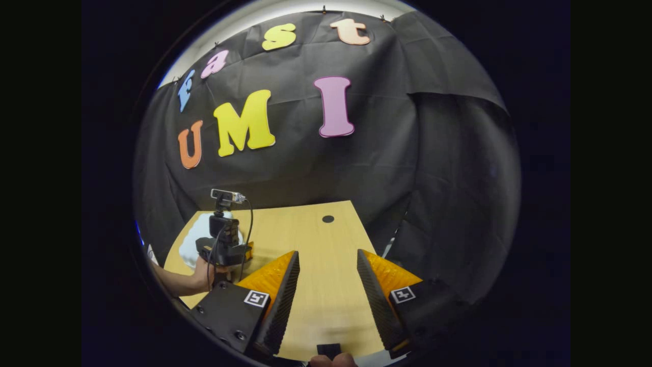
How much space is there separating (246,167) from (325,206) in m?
0.456

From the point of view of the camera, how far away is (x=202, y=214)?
2.575 feet

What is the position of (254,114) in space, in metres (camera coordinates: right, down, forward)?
(-0.312, -0.429, 0.616)

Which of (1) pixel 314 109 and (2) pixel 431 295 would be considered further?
(1) pixel 314 109

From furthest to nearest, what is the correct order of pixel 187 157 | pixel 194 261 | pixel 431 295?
pixel 187 157
pixel 194 261
pixel 431 295

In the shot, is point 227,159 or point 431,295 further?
point 227,159

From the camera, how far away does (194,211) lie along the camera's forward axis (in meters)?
0.775

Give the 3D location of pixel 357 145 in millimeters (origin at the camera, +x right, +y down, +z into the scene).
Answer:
(159, -287, 740)

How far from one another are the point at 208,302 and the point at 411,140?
941mm

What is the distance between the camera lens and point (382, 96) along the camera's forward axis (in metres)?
0.618

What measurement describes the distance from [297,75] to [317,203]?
28.93 inches

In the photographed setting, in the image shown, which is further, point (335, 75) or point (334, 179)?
point (334, 179)

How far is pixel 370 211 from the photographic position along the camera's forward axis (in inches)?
36.88

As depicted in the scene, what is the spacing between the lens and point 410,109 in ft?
2.116

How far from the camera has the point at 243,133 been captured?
0.656 metres

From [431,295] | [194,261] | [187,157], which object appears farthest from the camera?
[187,157]

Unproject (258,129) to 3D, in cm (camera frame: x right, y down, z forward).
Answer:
(-29.5, -35.7, 65.6)

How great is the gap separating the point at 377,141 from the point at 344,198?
37.4 centimetres

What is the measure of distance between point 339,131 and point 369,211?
520 mm

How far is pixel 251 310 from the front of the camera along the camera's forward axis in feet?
0.192

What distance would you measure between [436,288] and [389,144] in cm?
81.7

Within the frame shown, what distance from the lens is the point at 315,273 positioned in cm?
50.9

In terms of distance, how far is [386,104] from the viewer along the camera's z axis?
25.32 inches
